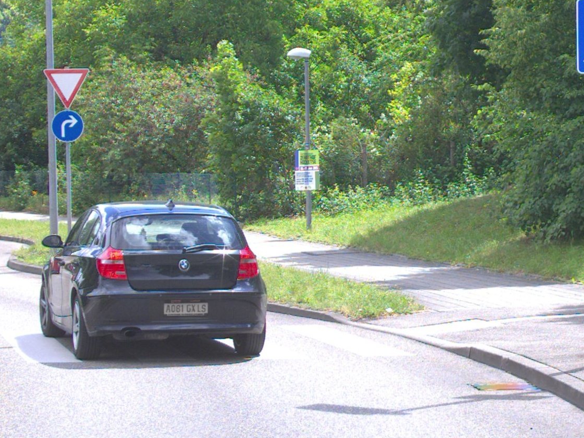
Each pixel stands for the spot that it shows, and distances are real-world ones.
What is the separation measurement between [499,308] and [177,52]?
134 ft

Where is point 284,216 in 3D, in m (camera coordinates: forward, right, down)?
(43.87, -0.19, -0.05)

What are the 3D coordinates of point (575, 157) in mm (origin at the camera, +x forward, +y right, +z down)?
(27032, 4296, -920)

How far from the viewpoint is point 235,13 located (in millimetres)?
59529

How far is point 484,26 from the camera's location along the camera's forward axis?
1352 inches

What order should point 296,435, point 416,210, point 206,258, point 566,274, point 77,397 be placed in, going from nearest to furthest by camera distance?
point 296,435, point 77,397, point 206,258, point 566,274, point 416,210

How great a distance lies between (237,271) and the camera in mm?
15489

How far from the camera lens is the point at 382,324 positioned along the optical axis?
1990 cm

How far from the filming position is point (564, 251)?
86.6 ft

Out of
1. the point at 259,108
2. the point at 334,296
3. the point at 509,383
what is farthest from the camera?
the point at 259,108

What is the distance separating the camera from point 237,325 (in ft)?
50.5

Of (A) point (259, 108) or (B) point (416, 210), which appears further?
(A) point (259, 108)

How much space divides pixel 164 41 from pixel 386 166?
670 inches

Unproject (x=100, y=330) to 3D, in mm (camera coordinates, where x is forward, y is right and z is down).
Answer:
(15408, -1635, 948)

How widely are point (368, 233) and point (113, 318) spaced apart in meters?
19.8

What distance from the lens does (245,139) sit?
43.8 metres

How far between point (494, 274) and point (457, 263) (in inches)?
106

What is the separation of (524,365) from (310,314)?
7.30m

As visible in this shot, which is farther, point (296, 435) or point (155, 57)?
point (155, 57)

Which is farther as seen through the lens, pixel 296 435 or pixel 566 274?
pixel 566 274

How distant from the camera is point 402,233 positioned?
34.2 m

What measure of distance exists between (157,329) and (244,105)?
28.7 m

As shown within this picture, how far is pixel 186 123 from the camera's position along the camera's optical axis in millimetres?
50900
